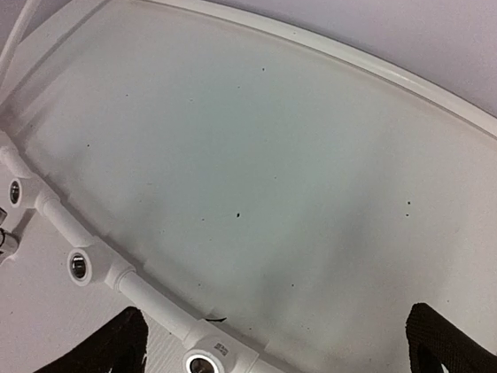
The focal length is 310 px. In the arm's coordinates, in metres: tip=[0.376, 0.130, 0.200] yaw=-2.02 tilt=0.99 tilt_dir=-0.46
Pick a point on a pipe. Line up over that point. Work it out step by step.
Pipe: pixel (138, 291)
Where the gripper would land: (276, 330)
Gap right in the picture ≈ -0.134 m
Gap up in the picture ≈ 0.030 m
Picture right, in the arm's axes = (cos(yaw), sin(yaw)) = (cos(-2.02), sin(-2.02)) = (-0.434, -0.901)
Picture up, in the arm's axes = (-sin(yaw), cos(yaw)) = (0.901, -0.434)
Move = gap right × picture right + gap up × picture up = -0.134 × (-0.434, -0.901) + 0.030 × (0.901, -0.434) = (0.085, 0.108) m
Target = tip + move = (0.376, 0.130) + (0.085, 0.108) = (0.461, 0.238) m
Length of the move = √(0.085² + 0.108²) = 0.137 m
Lined up before moving (within 0.02 m)? 0.137 ≥ 0.02, so no
